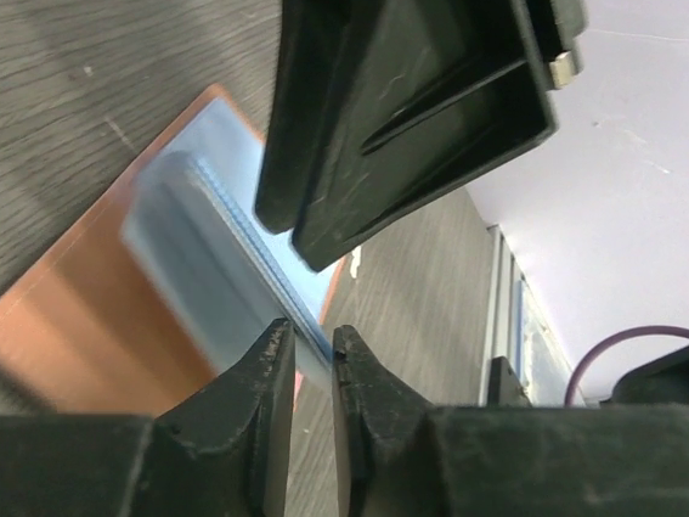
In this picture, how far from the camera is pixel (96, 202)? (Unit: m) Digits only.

0.162

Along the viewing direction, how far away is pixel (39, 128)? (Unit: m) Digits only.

0.154

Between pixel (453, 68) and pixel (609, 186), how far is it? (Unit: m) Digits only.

0.475

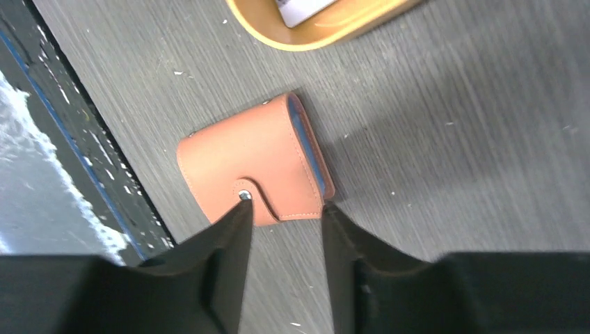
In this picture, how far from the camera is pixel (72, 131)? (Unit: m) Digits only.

0.315

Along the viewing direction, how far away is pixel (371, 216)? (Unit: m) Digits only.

0.195

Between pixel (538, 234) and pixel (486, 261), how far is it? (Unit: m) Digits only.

0.163

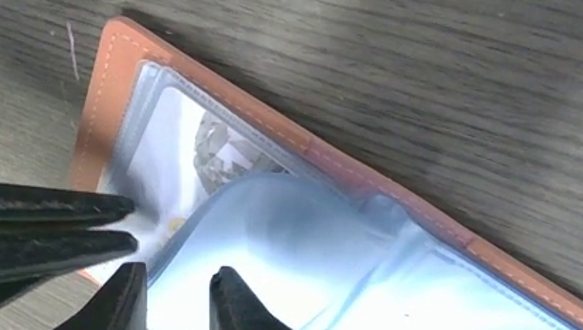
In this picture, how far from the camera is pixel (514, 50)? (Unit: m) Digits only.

0.125

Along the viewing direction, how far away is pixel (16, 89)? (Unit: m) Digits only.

0.182

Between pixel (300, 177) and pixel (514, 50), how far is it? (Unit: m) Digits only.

0.051

